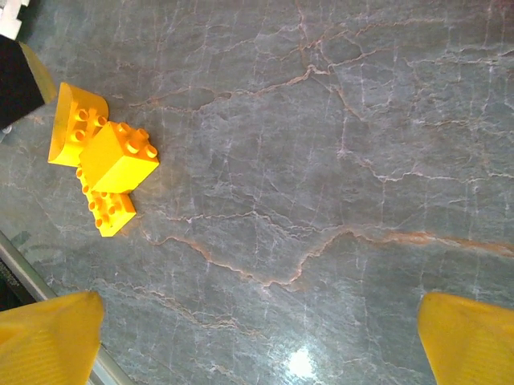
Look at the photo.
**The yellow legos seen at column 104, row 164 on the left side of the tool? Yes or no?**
yes

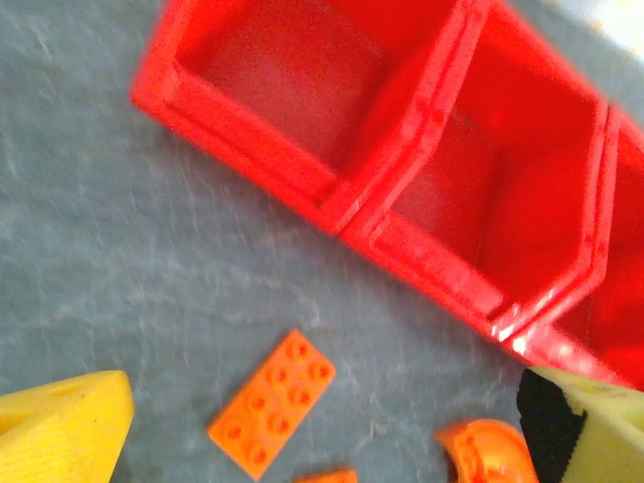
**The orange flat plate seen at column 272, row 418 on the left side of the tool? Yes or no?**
yes

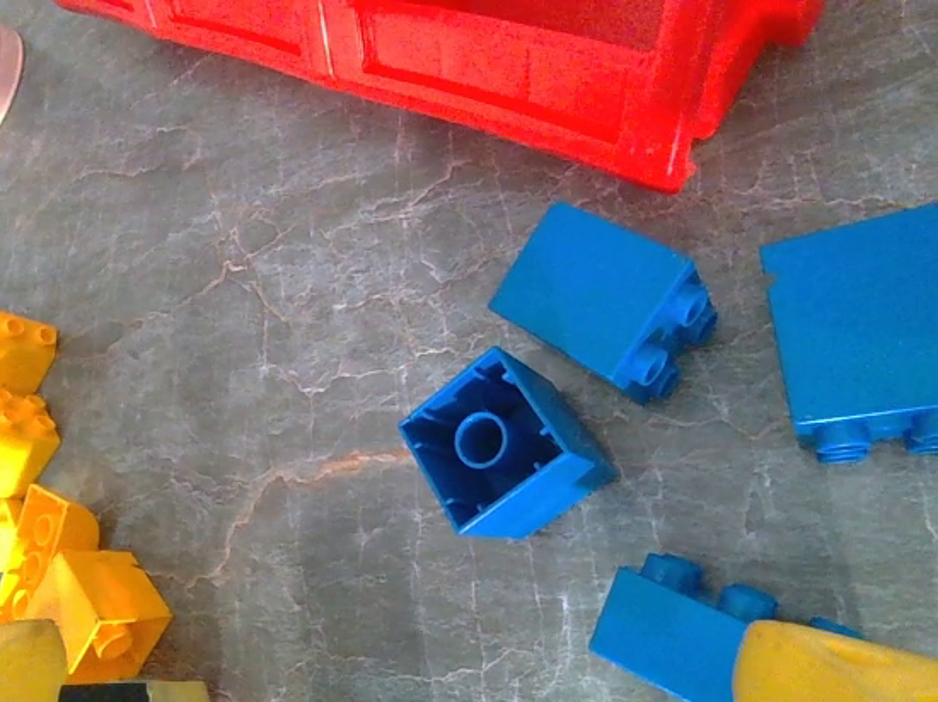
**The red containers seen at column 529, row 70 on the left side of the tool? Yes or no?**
no

